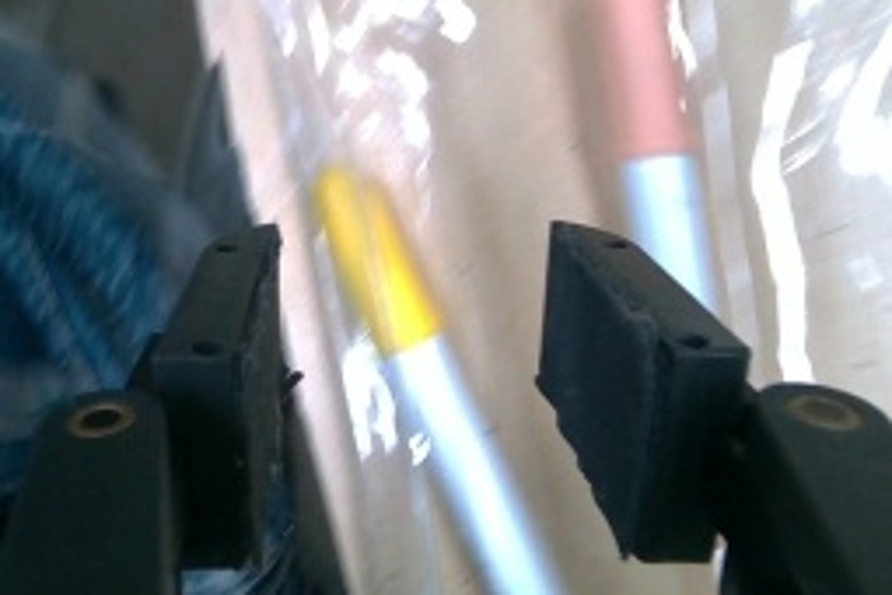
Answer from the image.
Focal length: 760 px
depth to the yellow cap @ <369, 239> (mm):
182
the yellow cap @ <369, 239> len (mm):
47
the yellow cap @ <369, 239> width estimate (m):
0.017
